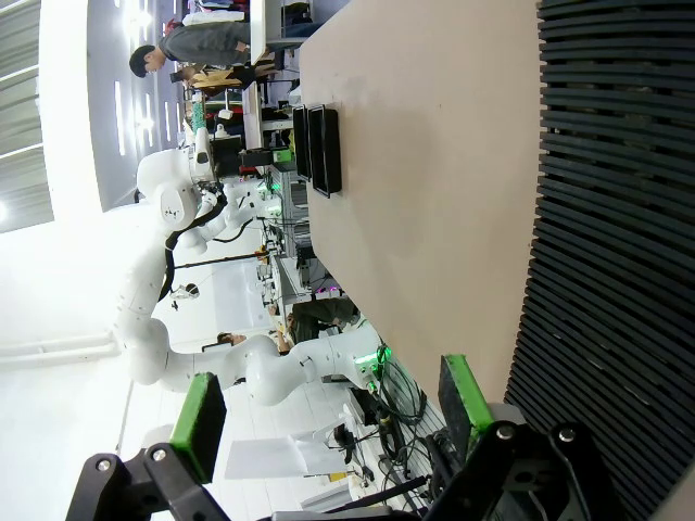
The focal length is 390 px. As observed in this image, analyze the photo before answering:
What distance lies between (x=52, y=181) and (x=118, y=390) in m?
2.28

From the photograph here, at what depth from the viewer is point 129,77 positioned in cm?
448.5

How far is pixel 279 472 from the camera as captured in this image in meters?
1.06

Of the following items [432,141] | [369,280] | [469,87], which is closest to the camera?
[469,87]

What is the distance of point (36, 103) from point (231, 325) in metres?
3.41

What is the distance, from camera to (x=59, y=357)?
11.584 feet

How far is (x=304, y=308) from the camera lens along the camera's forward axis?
319.7 cm

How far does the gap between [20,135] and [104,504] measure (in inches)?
193.04

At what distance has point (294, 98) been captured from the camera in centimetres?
220.6

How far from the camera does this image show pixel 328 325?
11.252ft

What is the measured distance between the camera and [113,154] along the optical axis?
4.00m

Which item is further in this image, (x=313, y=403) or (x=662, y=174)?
(x=313, y=403)

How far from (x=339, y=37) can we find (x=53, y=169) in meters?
4.05

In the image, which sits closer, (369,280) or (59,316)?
(369,280)

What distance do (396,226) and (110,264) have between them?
4094mm

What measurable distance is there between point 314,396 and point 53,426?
2.58 metres

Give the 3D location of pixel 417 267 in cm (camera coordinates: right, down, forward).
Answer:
(9.2, 0.0, 52.1)

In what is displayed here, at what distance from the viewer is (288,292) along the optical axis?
2.92 meters

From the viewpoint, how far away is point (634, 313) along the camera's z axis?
7.67 inches

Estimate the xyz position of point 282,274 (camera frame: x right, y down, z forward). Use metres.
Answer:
(-0.492, 0.048, 2.913)

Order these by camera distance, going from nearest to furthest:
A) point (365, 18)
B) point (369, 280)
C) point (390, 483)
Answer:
point (365, 18) → point (369, 280) → point (390, 483)

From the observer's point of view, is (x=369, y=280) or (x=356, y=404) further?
(x=356, y=404)

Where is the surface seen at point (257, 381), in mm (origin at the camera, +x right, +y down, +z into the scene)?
(-242, 304, 1004)
